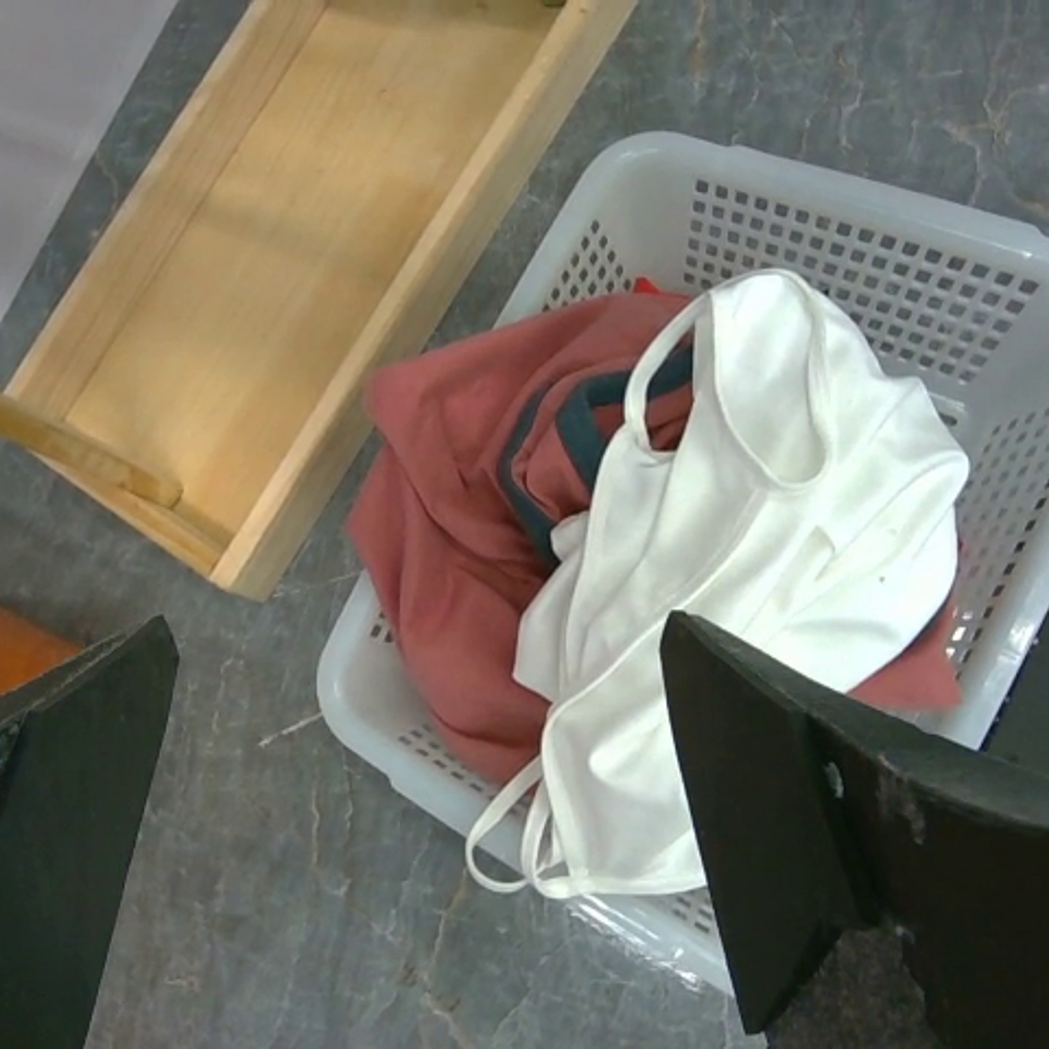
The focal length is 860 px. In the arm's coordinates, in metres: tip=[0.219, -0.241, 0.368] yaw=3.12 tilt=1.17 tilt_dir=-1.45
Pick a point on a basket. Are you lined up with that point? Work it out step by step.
Basket: pixel (973, 304)
Going straight down, the gripper lands at: (581, 702)
Gap right in the picture ~ 0.183 m
Gap up in the picture ~ 0.185 m
Picture right, in the arm's axes = (cos(yaw), sin(yaw)) = (cos(3.12), sin(3.12)) = (-1.000, 0.022)
Picture up, in the arm's axes = (-sin(yaw), cos(yaw)) = (-0.022, -1.000)
Move = gap right * picture right + gap up * picture up = 0.183 * (-1.000, 0.022) + 0.185 * (-0.022, -1.000) = (-0.187, -0.181) m
Target = tip + move = (0.219, -0.241) + (-0.187, -0.181) = (0.032, -0.422) m
Distance to move = sqrt((-0.187)**2 + (-0.181)**2) = 0.260 m
Lined up (within 0.02 m)? 0.260 >= 0.02, so no
